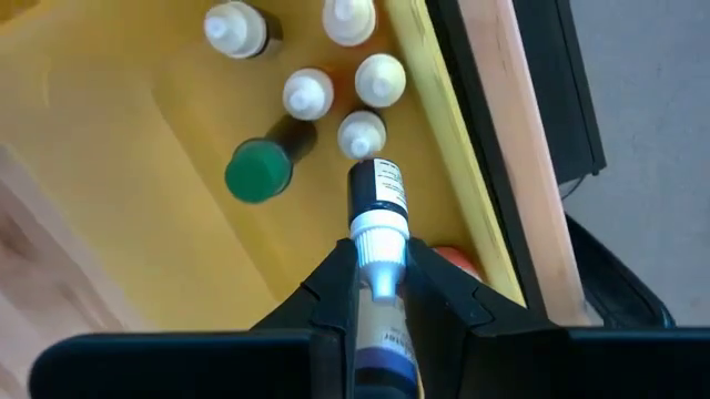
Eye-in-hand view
A caption banner slides in from one edge of the photo. From which edge, bottom or top, must it come to cover the white-tipped bottle located at (351, 27) before the white-capped bottle located at (308, 94)?
=> Top
If the green cap located at (260, 167) were turned to face toward the small bottle located at (381, 77), which way would it face in the image, left or right?
=> Right
Which way does the green cap located at (260, 167) slide in the picture if it's pulled toward the small bottle located at (381, 77), right or left?
=> Right
